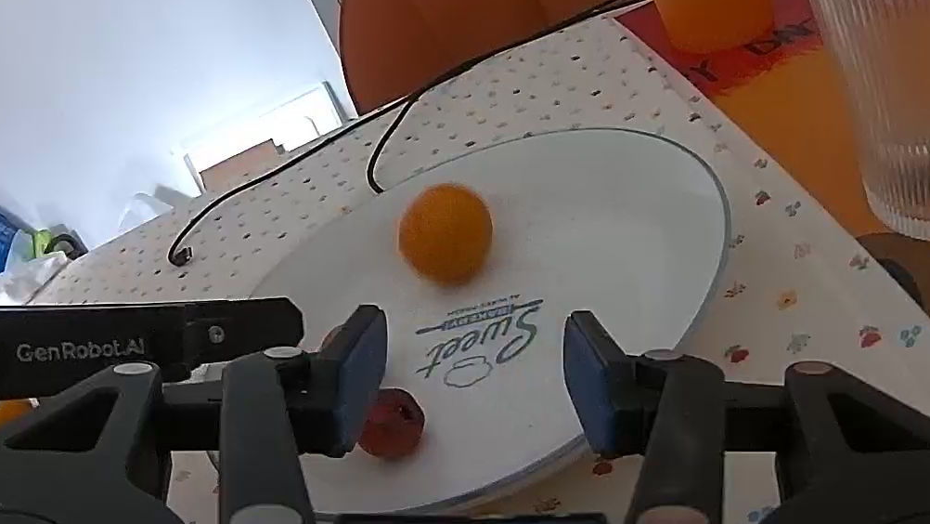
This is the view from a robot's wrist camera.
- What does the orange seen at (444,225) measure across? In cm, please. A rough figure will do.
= 4
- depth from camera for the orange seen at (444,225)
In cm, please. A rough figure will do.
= 29
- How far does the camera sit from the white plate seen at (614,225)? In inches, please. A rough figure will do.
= 11
